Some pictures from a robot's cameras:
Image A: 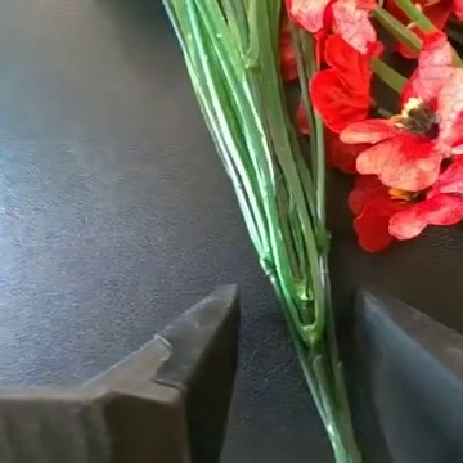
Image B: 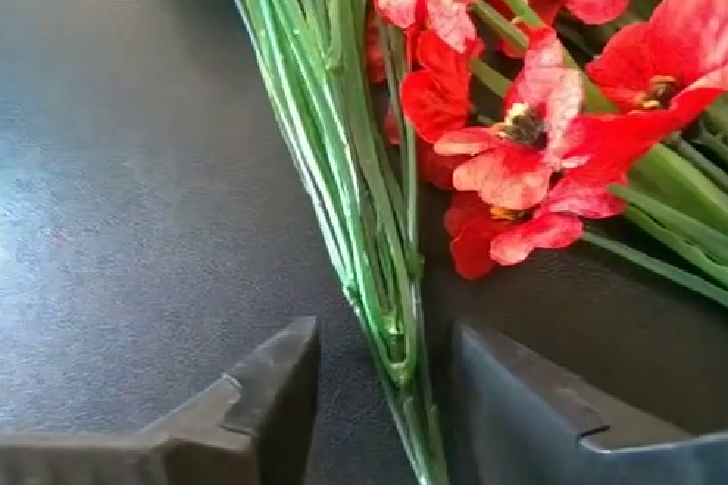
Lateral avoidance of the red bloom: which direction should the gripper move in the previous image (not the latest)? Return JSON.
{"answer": "left"}

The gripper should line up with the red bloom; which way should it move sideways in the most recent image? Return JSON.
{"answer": "right"}

